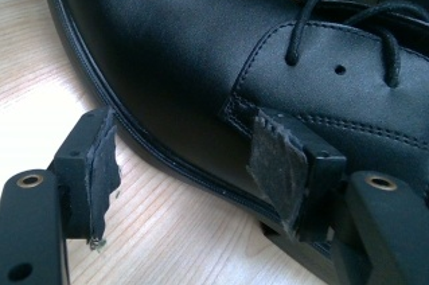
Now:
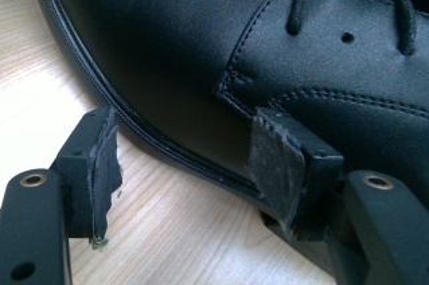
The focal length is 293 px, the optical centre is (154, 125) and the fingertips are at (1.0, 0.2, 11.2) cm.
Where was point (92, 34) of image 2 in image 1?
[105, 56]
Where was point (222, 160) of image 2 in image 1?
[225, 175]
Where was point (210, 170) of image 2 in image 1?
[214, 184]
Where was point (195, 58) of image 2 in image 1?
[202, 83]
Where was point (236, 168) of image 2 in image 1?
[238, 183]
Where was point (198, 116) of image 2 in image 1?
[203, 135]
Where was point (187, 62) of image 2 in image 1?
[194, 86]
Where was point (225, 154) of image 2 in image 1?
[228, 170]
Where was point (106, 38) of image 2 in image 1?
[119, 60]
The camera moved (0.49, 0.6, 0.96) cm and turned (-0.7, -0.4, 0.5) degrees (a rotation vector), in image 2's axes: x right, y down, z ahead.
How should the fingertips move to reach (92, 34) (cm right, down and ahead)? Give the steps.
Match in image 1: (105, 56)
Lens distortion: small
With the camera's turn undone = (105, 56) rotated by (0.7, 0.4, -0.5) degrees = (106, 53)
Parallax in y = 53 - 34 = 19 px
Pixels from centre = 53 - 125 = -72 px
Depth = (focal length * move down - pixels from centre * move ahead) / parallax = (293 * 0.6 - (-72) * 0.96) / 19 = (175.8 - (-69.12)) / 19 = 244.92 / 19 = 12.9 cm
Right of the camera = (x - centre x) * depth / focal length = (92 - 154) * 12.9 / 293 = -2.7 cm
Down from the camera = (y - centre y) * depth / focal length = (34 - 125) * 12.9 / 293 = -4.0 cm
Offset = (right, down, depth) - fingertips = (-2.7, -4.0, 12.9) - (1.0, 0.2, 11.2) = (-3.7, -4.2, 1.7) cm
Between the fingers? no
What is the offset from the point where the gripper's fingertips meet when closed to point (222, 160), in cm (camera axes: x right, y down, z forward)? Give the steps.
Match in image 1: (225, 175)
Lens distortion: small
With the camera's turn undone = (225, 175) rotated by (0.7, 0.4, -0.5) degrees = (227, 171)
Parallax in y = 171 - 160 = 11 px
Pixels from centre = 171 - 125 = 46 px
Depth = (focal length * move down - pixels from centre * move ahead) / parallax = (293 * 0.6 - 46 * 0.96) / 11 = (175.8 - 44.16) / 11 = 131.64 / 11 = 12.0 cm
Right of the camera = (x - centre x) * depth / focal length = (222 - 154) * 12.0 / 293 = 2.8 cm
Down from the camera = (y - centre y) * depth / focal length = (160 - 125) * 12.0 / 293 = 1.4 cm
Offset = (right, down, depth) - fingertips = (2.8, 1.4, 12.0) - (1.0, 0.2, 11.2) = (1.8, 1.2, 0.8) cm
Between the fingers? maybe
